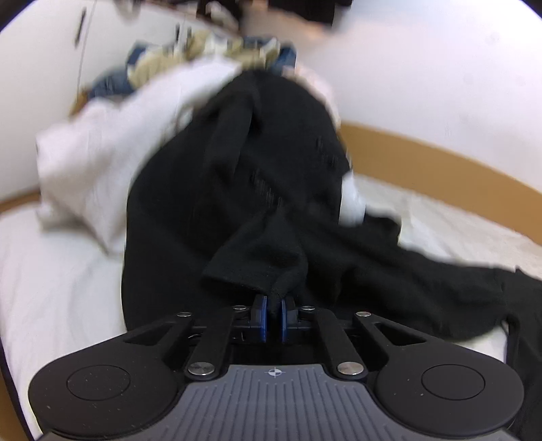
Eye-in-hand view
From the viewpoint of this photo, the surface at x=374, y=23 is 29.2 inches away.
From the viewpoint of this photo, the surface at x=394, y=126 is 35.2 inches away.
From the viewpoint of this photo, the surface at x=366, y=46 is 31.9 inches away.
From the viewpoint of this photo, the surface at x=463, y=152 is 30.5 inches away.
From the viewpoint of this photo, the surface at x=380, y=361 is 2.7 inches away.
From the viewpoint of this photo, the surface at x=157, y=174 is 8.2 inches away.
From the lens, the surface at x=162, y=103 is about 11.1 inches away.
